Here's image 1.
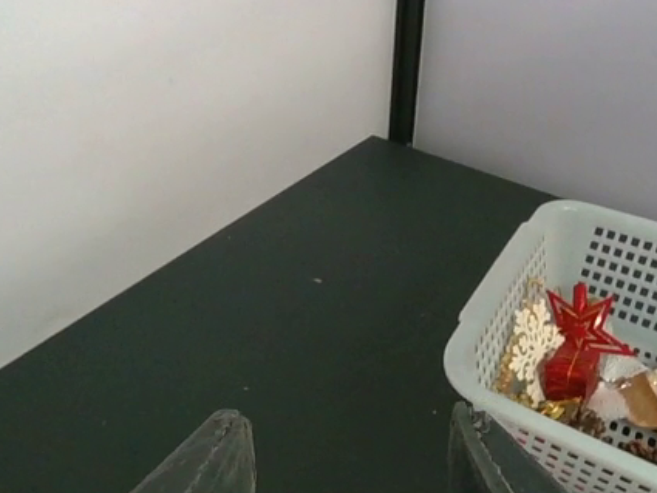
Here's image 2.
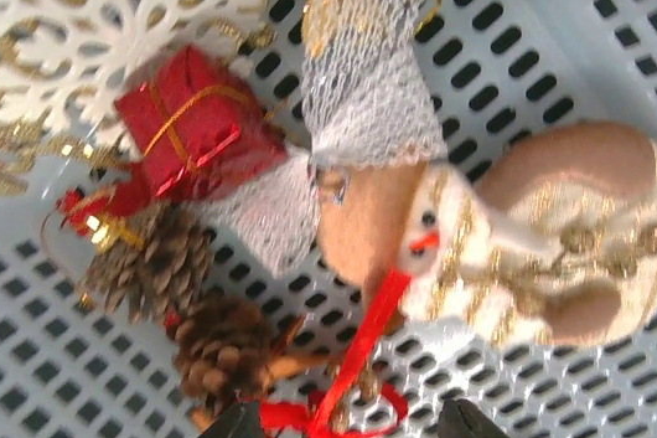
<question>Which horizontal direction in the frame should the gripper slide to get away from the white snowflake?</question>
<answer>Right</answer>
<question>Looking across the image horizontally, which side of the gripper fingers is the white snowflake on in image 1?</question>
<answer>Right</answer>
